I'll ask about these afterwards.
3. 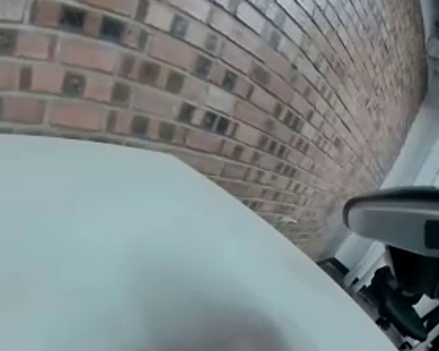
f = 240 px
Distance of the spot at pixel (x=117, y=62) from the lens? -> The depth of the spot at pixel (x=117, y=62) is 46.9 centimeters.
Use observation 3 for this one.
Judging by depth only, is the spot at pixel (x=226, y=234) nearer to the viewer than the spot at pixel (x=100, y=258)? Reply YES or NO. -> NO
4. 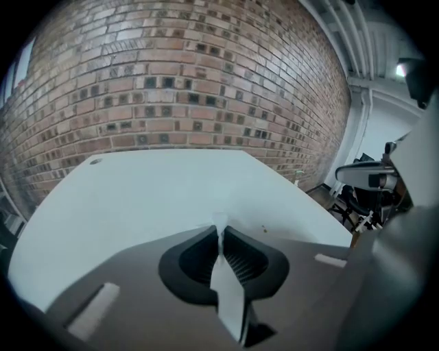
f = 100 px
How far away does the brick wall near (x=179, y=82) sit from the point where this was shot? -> Measured from the camera, the brick wall near (x=179, y=82) is 32.4 centimeters away.
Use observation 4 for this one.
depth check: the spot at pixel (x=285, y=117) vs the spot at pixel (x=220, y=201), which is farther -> Comparing the spot at pixel (x=285, y=117) with the spot at pixel (x=220, y=201), the object at greater depth is the spot at pixel (x=285, y=117).
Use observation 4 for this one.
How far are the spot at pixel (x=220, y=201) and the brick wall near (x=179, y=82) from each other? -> The spot at pixel (x=220, y=201) and the brick wall near (x=179, y=82) are 47.9 centimeters apart.
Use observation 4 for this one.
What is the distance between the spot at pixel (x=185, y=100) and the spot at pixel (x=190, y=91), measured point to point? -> Going straight from the spot at pixel (x=185, y=100) to the spot at pixel (x=190, y=91) covers 4.3 centimeters.
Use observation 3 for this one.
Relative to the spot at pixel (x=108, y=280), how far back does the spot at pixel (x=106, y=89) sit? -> The front-to-back separation from the spot at pixel (x=108, y=280) back to the spot at pixel (x=106, y=89) is 33.2 centimeters.
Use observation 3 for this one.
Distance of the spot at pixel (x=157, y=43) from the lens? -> The spot at pixel (x=157, y=43) is at a depth of 51.4 centimeters.
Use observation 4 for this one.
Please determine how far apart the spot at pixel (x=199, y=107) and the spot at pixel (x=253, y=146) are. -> From the spot at pixel (x=199, y=107) to the spot at pixel (x=253, y=146) it is 38.7 centimeters.
